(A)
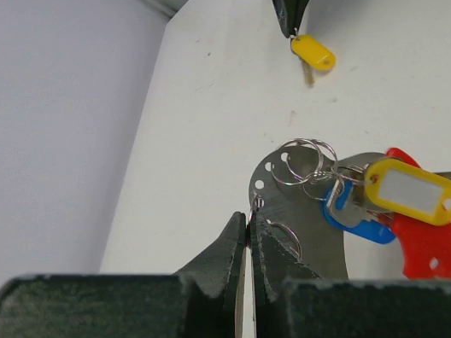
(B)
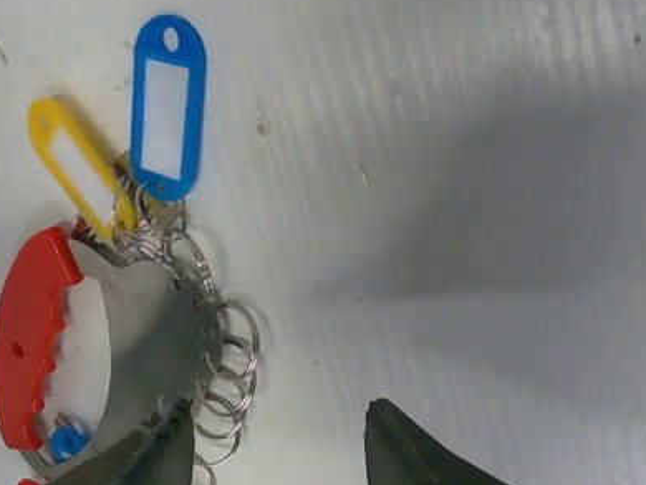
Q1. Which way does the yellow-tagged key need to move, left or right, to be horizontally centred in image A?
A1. left

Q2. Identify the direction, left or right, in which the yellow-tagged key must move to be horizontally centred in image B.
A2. right

